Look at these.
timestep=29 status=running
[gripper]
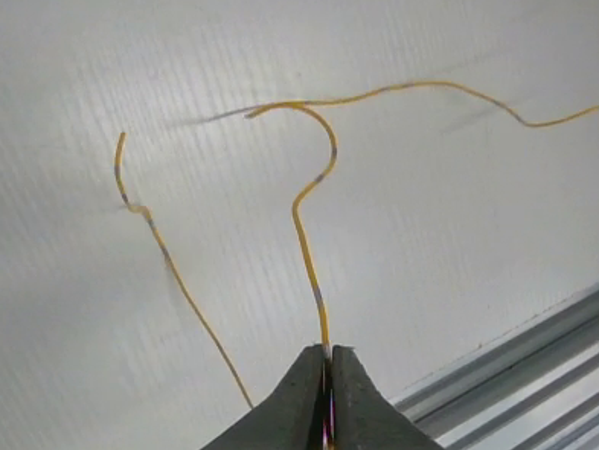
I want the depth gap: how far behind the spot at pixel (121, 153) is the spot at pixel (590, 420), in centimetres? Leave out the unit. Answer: 14.7
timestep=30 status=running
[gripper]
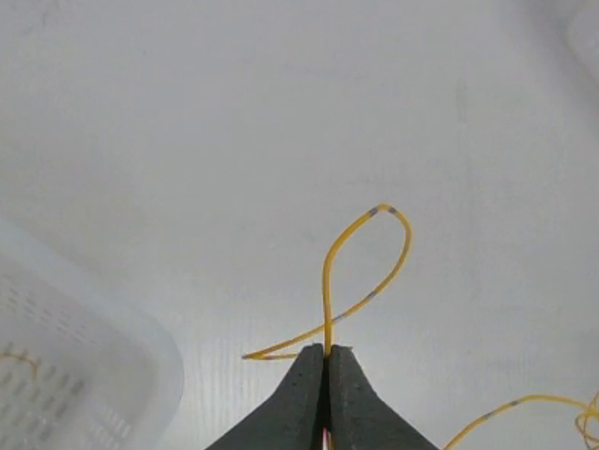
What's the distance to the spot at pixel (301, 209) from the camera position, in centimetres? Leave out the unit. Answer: 44.7
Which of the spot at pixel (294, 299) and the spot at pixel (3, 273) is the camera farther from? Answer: spot at pixel (294, 299)
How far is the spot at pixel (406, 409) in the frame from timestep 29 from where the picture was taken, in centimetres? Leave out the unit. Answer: 32.8
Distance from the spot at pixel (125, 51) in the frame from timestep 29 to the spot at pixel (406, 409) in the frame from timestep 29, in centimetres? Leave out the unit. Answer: 23.0
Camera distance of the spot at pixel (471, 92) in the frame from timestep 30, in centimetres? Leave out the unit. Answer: 51.8
